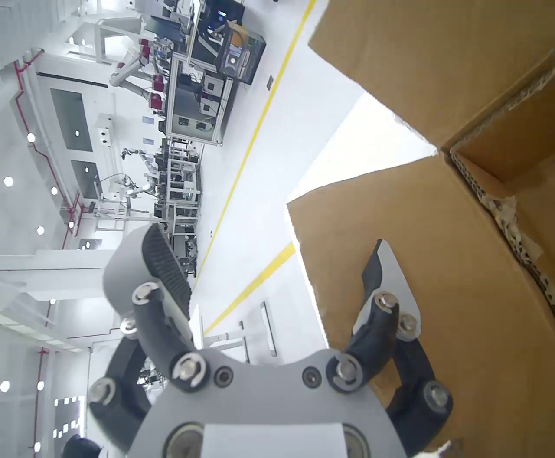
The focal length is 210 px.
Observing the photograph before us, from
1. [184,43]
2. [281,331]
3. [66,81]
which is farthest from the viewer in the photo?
[66,81]

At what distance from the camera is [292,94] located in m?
1.72

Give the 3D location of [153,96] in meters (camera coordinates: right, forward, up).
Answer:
(-1.765, 3.010, 2.036)

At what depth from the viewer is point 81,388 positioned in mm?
5648

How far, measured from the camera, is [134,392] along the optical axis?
6.8cm

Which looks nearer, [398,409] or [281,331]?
[398,409]

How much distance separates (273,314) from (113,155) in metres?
6.94

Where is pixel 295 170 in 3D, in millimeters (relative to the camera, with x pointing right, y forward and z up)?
(206, 1659, 492)

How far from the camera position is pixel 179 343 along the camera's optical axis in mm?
68

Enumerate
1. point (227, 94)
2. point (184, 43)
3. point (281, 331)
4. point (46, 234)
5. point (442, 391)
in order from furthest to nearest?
1. point (46, 234)
2. point (227, 94)
3. point (184, 43)
4. point (281, 331)
5. point (442, 391)

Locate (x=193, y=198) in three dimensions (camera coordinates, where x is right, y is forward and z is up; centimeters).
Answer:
(-181.7, 485.2, 77.3)

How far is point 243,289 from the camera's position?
2.50 metres

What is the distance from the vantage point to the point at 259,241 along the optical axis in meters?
2.19

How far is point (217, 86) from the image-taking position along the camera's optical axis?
280.7 centimetres

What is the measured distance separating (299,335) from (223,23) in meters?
4.23

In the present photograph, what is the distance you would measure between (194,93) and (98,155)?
15.959 feet

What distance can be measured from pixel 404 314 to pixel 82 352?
9.23 meters

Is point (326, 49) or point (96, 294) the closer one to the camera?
point (326, 49)

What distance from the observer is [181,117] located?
3.07 metres

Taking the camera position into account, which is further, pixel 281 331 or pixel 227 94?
pixel 227 94

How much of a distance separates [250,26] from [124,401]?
3.79 metres

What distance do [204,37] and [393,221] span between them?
10.644ft

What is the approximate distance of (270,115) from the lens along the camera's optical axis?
2059 millimetres
